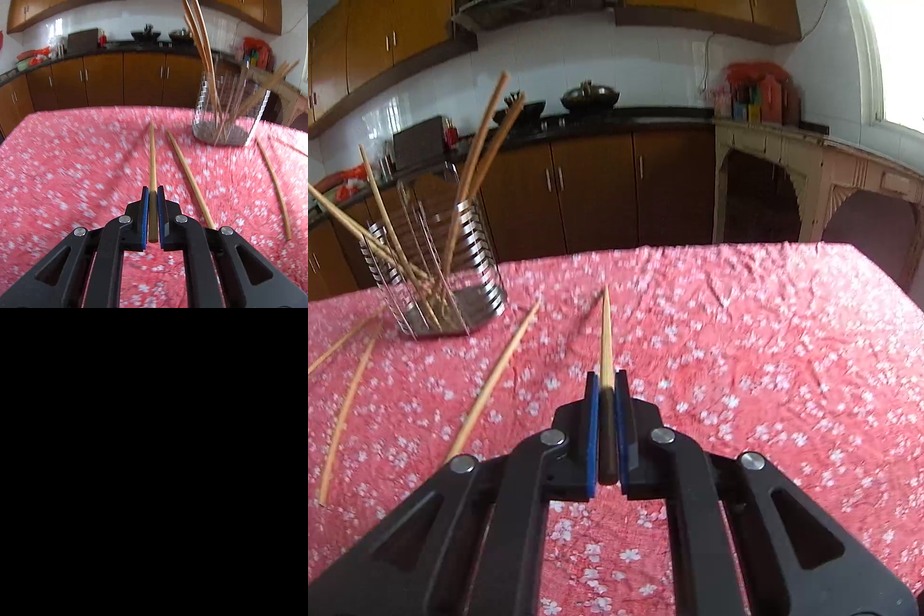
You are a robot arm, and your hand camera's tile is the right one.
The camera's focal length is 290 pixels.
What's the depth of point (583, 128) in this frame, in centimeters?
113.2 cm

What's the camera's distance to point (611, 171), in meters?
1.257 m

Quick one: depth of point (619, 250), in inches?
59.8 in

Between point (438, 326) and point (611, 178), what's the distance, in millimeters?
1190 mm

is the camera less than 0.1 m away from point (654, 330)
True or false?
false

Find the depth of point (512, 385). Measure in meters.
0.227 m

